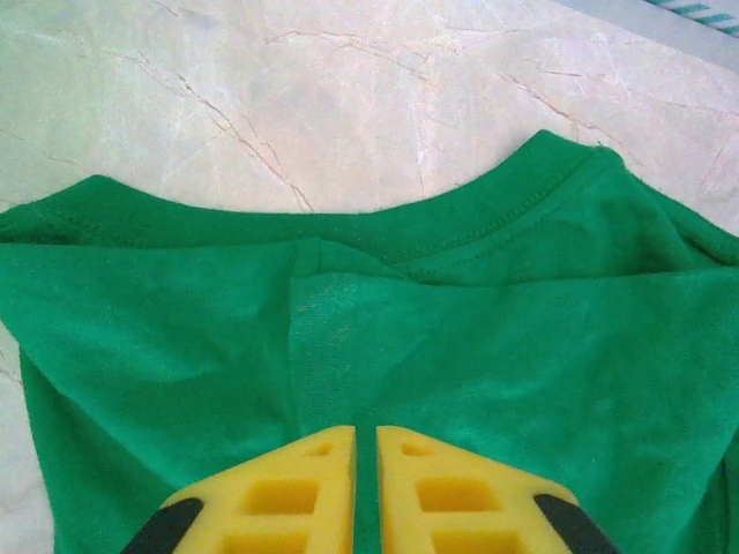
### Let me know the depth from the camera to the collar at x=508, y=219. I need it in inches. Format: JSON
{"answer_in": 6.5}

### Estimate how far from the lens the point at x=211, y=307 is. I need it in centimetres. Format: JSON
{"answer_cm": 14.7}

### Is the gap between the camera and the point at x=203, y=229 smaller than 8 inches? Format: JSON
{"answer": true}

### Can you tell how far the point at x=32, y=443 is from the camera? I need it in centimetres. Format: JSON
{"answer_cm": 14.9}

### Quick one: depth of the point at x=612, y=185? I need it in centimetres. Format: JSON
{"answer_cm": 16.2}

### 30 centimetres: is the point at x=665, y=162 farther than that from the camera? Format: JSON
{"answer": false}

